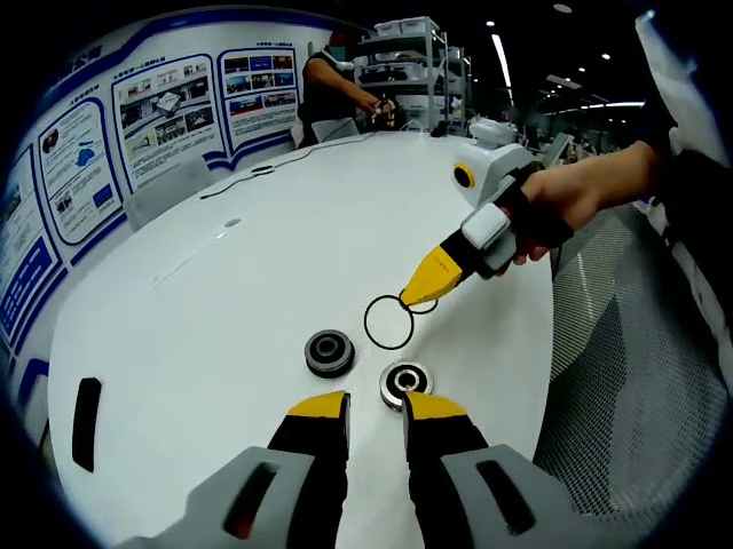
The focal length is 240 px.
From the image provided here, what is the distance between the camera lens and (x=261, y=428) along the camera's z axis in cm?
16.1

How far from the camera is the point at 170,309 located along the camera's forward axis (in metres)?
0.27

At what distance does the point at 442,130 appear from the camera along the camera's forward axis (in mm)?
1343

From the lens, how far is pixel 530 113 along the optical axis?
384.7cm

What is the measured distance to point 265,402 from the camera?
0.18 metres

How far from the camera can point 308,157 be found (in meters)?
0.93

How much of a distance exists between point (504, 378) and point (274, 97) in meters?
2.79

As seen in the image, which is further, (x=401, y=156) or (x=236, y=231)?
(x=401, y=156)

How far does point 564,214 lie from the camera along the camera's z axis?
164 millimetres

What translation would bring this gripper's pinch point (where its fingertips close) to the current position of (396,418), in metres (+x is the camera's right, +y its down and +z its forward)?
(0.016, 0.050, 0.053)

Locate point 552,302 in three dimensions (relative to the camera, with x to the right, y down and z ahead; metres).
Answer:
(0.228, 0.028, 0.243)

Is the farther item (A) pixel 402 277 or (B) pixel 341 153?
(B) pixel 341 153

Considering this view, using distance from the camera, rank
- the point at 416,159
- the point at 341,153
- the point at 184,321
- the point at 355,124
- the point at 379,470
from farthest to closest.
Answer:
1. the point at 355,124
2. the point at 341,153
3. the point at 416,159
4. the point at 184,321
5. the point at 379,470

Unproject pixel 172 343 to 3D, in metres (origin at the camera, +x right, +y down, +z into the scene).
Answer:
(-0.256, 0.081, 0.225)

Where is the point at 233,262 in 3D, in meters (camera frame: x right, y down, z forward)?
(-0.226, -0.029, 0.349)

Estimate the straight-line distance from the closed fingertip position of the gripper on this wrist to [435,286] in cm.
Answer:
8.5

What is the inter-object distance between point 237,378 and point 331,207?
0.37 meters

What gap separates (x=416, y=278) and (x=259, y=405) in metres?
0.17

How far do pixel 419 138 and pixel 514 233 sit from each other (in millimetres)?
1283

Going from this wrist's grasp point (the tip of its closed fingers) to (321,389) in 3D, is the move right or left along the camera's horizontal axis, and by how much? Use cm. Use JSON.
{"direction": "left", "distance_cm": 4.7}

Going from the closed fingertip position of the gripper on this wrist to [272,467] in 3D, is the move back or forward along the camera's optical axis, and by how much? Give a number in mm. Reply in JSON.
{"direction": "back", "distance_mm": 69}

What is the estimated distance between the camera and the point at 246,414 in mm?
169

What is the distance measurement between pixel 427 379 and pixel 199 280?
36.0 cm

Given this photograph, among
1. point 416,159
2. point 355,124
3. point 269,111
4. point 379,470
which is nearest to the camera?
point 379,470

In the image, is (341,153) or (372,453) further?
(341,153)

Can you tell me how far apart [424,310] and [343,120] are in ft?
5.41

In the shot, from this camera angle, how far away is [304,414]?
0.08 metres
